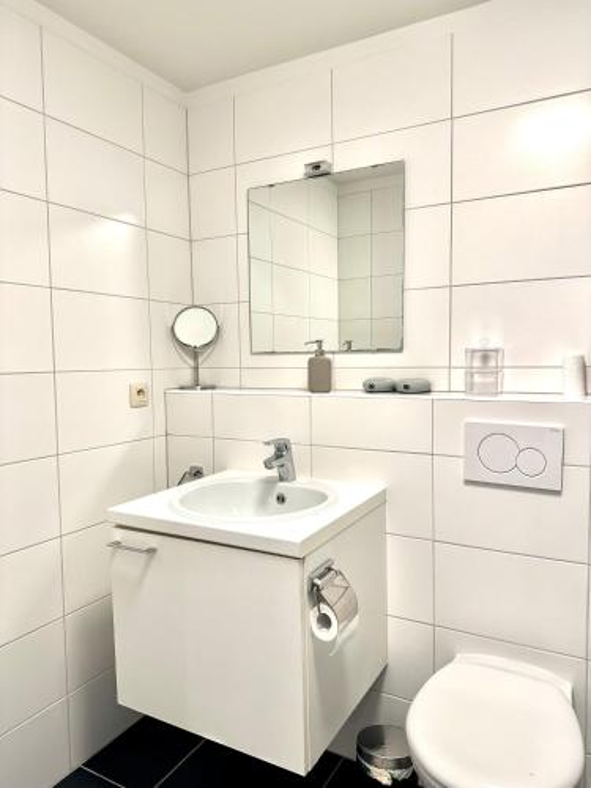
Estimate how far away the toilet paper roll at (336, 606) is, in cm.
122.0
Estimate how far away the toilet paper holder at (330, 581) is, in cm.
122.7
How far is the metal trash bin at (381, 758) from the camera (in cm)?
154.2
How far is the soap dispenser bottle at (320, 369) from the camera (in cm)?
180.0
